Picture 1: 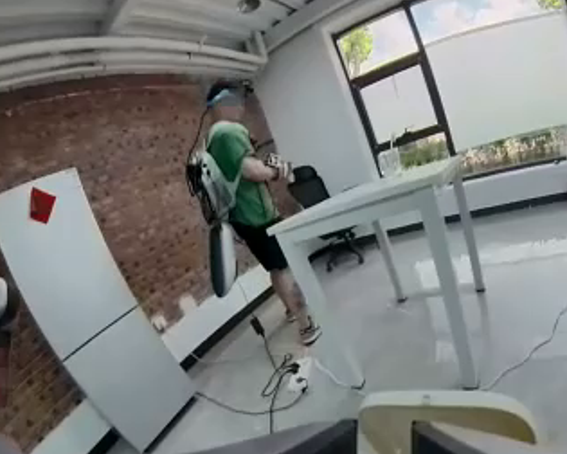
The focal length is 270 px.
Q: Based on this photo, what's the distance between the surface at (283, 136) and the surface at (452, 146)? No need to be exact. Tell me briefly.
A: Close to 2.1 meters.
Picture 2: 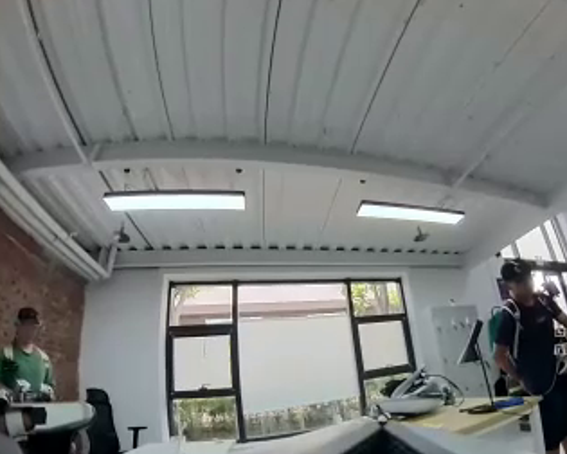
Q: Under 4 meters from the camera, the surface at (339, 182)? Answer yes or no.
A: Yes.
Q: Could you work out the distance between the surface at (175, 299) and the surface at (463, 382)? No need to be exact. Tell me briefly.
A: Estimated: 4.1 meters.
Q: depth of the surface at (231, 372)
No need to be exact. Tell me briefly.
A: It's roughly 3.4 meters from the lens.
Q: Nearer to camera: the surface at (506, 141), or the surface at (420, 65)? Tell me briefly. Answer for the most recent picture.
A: the surface at (420, 65)
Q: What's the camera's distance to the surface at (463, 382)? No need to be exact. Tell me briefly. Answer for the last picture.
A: Approximately 2.5 meters.
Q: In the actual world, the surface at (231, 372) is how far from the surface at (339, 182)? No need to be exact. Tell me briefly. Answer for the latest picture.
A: They're about 2.7 meters apart.
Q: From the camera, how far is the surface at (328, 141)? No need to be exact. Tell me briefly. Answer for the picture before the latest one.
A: 3.3 meters from the camera.
